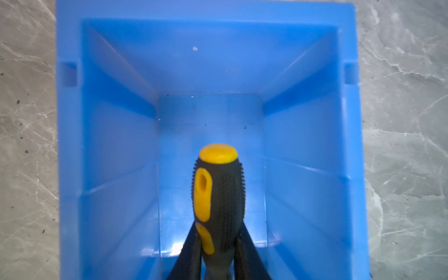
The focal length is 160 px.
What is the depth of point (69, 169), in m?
0.073
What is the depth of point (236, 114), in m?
0.189
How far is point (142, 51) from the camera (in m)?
0.100
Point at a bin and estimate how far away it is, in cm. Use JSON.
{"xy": [254, 96], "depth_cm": 19.0}
